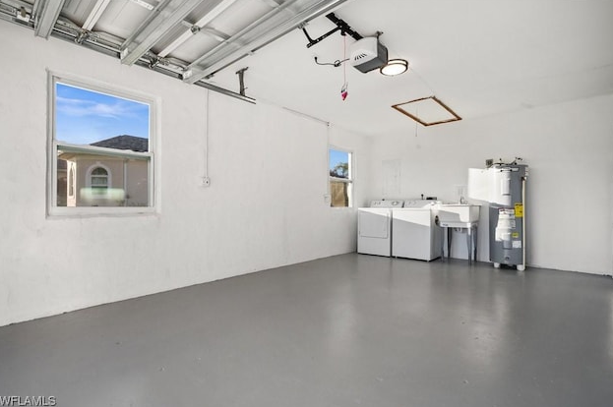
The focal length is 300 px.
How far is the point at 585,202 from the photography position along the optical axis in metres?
4.47

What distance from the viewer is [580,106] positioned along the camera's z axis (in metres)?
4.52

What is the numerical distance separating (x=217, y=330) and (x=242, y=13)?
2512 mm

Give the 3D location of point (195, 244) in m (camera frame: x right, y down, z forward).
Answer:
(-1.36, 0.50, 3.67)

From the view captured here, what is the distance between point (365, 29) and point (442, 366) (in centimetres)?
267

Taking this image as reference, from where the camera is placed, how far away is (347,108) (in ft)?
16.1

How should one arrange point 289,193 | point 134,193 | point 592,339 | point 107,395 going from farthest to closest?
point 289,193, point 134,193, point 592,339, point 107,395

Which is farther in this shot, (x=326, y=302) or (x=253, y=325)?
(x=326, y=302)

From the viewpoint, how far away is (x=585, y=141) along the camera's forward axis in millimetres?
4494

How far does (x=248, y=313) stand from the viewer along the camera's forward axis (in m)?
2.75

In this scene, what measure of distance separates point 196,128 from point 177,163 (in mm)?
518

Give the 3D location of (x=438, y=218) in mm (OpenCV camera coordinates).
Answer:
(2328, 270, 5365)

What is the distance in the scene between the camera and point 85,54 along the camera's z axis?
2.81 meters

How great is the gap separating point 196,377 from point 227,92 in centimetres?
326

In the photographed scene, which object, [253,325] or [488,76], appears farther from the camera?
[488,76]

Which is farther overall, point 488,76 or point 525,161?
point 525,161

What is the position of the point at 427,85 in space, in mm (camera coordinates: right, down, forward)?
(1553, -1524, 3901)

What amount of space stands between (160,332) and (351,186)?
4.75 meters

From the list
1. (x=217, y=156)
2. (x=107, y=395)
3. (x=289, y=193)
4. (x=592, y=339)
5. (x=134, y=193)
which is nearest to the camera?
(x=107, y=395)

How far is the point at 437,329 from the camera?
2.40 meters

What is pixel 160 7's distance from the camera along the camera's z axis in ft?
7.24

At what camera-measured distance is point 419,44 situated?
2921 mm

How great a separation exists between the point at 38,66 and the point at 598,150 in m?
6.78
